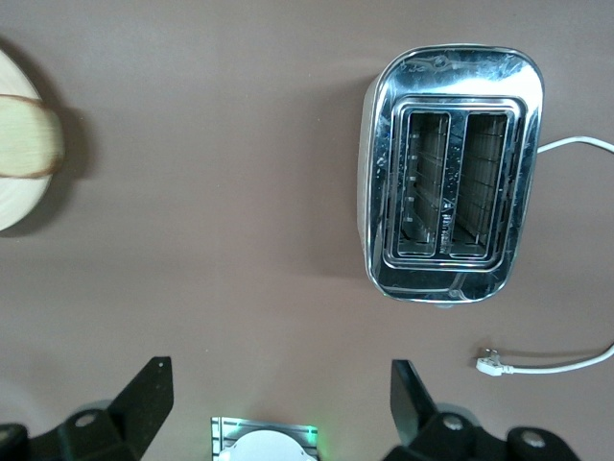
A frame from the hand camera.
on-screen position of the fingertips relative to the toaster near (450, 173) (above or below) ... below
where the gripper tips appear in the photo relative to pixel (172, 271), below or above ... below
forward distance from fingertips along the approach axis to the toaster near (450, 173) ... 19.4 cm
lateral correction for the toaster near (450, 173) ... right: 14.5 cm
